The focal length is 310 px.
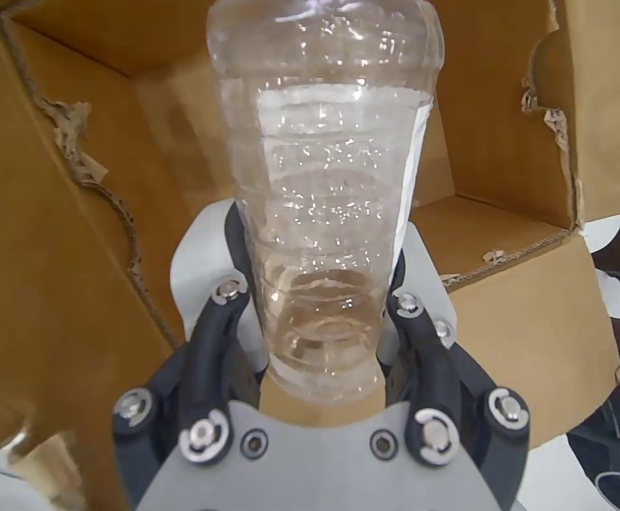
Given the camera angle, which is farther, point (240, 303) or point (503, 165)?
point (503, 165)

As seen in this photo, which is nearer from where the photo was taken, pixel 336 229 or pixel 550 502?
pixel 336 229

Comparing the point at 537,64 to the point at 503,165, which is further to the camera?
the point at 503,165

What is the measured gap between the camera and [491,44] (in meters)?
0.21

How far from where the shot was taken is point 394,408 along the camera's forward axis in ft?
0.22

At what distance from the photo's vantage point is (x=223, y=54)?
0.07 m

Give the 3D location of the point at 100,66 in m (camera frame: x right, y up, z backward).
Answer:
(-0.155, 0.138, -0.210)

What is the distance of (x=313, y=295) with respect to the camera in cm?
10.2

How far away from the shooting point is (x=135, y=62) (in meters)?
0.23

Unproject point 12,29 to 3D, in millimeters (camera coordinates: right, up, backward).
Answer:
(-144, 107, -129)

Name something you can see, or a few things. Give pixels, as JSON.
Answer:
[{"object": "clear bottle", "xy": [323, 100]}]

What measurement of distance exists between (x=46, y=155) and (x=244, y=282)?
129 millimetres

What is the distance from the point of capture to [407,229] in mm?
119

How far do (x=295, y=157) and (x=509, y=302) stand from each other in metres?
0.20

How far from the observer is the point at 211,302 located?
0.09 m

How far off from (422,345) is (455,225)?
0.23 metres

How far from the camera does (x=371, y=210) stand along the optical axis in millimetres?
88
